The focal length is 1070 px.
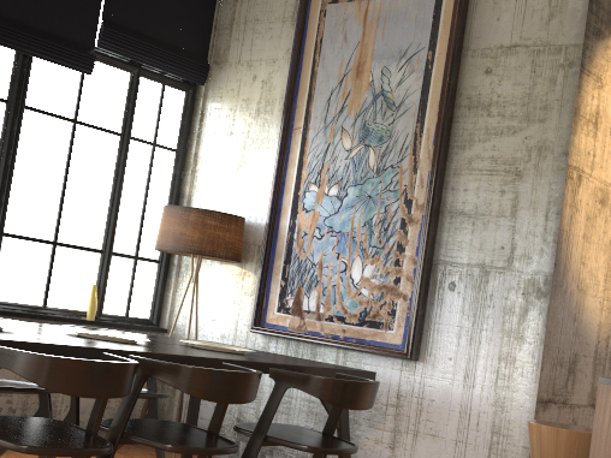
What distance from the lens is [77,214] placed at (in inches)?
354

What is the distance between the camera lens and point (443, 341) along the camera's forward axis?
795 centimetres

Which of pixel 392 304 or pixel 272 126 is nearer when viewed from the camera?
pixel 392 304

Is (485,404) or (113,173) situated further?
(113,173)

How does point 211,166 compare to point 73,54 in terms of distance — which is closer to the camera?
point 73,54

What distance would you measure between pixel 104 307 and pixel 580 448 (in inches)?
202

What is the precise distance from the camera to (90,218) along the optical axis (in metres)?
9.11

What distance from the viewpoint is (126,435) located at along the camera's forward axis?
5.47 m

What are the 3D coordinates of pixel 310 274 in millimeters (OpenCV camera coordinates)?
(43, 375, 8758)

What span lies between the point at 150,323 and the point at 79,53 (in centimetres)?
254

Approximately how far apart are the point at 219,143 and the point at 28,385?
136 inches

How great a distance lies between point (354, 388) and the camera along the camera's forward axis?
6.24 m

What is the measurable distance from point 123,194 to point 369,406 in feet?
12.5

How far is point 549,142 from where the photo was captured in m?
7.66

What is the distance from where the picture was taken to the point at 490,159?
794cm

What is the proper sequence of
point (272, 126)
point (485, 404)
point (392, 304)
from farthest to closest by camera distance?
point (272, 126) → point (392, 304) → point (485, 404)

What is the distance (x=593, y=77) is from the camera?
25.5 ft

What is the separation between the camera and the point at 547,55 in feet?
25.5

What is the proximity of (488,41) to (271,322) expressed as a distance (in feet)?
9.50

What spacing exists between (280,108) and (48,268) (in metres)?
2.42

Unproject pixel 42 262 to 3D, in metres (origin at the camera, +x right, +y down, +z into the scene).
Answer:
(-2.17, 0.28, 8.75)

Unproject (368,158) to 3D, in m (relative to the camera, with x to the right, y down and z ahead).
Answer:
(0.51, -0.57, 8.57)

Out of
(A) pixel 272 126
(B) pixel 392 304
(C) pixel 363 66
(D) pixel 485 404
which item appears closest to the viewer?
(D) pixel 485 404
